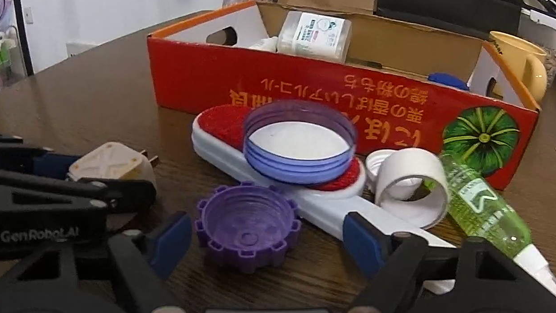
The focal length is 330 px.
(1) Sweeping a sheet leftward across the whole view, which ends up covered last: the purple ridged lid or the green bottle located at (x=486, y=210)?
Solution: the purple ridged lid
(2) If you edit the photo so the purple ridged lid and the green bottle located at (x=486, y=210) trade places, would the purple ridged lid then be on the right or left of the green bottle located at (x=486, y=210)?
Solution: right
